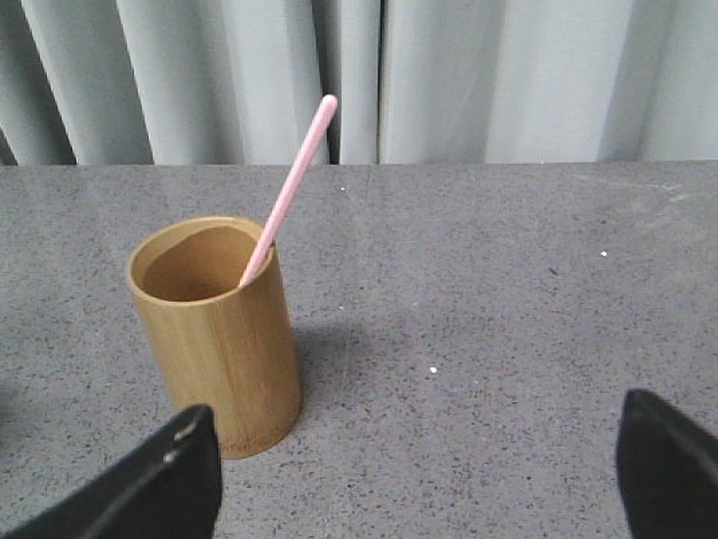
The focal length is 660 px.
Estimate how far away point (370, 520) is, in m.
0.378
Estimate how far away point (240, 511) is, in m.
0.383
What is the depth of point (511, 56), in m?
0.681
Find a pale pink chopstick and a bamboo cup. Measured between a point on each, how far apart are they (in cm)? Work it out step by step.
Pale pink chopstick: pixel (327, 107), depth ≈ 32.7 cm
Bamboo cup: pixel (220, 335), depth ≈ 34.8 cm
Offset in the image plane ≈ 12.9 cm
Depth offset = 34.8 − 32.7 = 2.1 cm
Total distance = √(offset in the image plane² + depth offset²) = √(12.9² + 2.1²) = 13.1 cm
